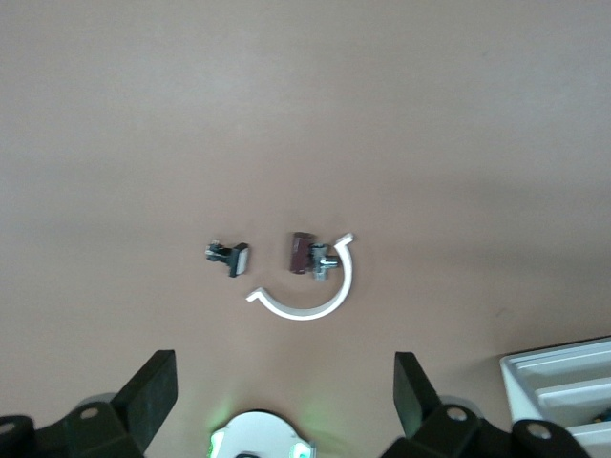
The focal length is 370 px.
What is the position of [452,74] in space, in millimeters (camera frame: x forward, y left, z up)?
(498, -196, 215)

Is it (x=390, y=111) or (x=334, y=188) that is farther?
(x=334, y=188)

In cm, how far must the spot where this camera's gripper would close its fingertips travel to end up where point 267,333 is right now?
49.6

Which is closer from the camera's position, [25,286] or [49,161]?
[49,161]

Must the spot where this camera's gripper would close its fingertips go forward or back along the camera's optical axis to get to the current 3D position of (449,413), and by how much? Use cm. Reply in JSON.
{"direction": "back", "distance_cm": 5.9}

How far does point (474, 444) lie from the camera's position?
9.5 cm

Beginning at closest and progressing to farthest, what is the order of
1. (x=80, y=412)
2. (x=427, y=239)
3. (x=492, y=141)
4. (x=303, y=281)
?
(x=80, y=412) → (x=492, y=141) → (x=427, y=239) → (x=303, y=281)

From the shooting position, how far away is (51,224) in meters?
0.633

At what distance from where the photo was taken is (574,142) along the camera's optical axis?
0.504 meters

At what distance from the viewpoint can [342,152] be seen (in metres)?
0.543

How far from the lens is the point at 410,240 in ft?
1.866

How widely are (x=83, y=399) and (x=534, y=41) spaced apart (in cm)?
98.0

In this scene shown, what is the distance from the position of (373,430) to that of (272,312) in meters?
0.294

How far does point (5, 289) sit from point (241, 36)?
625mm

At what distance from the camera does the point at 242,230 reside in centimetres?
59.6

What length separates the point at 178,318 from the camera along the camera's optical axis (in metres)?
0.656

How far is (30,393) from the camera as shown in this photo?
0.746 m

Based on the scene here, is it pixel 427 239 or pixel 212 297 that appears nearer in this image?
pixel 427 239

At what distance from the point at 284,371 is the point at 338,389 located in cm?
10.2

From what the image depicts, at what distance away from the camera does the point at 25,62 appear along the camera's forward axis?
0.559 metres

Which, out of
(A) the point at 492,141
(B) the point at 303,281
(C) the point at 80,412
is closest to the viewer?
(C) the point at 80,412

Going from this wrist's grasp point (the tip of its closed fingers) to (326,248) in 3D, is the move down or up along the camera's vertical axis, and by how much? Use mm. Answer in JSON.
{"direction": "up", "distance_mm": 38}

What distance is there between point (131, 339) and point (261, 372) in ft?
0.817

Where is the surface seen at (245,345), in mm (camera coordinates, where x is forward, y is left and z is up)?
(656, 111, -200)

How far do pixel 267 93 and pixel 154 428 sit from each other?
1.595 ft

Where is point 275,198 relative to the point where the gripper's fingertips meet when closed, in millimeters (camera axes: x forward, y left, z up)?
(411, 41, 115)

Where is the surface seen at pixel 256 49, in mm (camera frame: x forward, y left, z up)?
(518, 73, 259)
